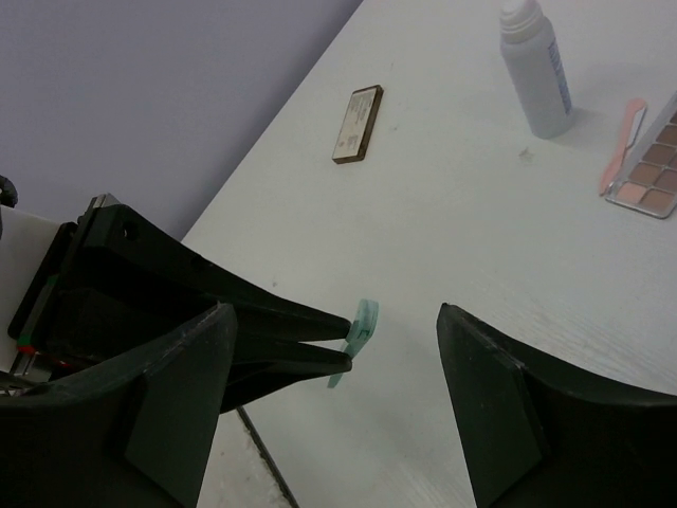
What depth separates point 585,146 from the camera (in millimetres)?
411

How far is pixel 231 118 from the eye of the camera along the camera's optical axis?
76.6cm

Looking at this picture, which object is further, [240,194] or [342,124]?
[240,194]

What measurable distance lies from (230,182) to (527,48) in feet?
1.826

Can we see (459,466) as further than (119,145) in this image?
No

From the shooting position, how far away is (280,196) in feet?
2.182

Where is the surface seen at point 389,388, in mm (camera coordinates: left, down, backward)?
(-56, 139, -424)

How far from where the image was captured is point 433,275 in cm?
44.9

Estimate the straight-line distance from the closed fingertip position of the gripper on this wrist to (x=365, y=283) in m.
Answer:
0.351

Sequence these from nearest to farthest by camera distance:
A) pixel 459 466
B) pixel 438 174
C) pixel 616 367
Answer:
pixel 616 367, pixel 459 466, pixel 438 174

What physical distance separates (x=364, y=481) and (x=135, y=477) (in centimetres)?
37.3

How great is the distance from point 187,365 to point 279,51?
0.769m

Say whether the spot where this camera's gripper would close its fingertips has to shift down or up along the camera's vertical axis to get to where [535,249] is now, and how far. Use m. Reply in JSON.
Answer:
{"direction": "up", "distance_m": 0.024}

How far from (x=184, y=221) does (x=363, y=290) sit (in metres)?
0.467

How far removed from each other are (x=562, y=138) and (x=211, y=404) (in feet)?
1.451

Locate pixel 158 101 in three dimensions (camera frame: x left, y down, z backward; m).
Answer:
(0.292, -0.250, -0.684)

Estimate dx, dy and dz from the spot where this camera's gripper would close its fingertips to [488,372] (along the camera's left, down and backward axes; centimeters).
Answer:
(-3.6, 0.7, 5.2)

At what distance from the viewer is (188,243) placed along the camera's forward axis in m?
0.770

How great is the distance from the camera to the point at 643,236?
34.9cm

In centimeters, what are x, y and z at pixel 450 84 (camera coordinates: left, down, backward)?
(-15.4, -22.4, -55.3)

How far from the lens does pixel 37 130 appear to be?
0.612 m

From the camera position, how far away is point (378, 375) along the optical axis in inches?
17.21

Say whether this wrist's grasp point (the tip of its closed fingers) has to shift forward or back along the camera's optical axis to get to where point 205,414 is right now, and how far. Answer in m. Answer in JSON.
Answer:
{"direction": "back", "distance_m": 0.034}

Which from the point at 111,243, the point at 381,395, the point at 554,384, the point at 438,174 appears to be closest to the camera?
the point at 554,384

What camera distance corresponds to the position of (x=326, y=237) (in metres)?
0.566

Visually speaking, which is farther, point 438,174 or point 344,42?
point 344,42

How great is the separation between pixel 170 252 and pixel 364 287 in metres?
0.341
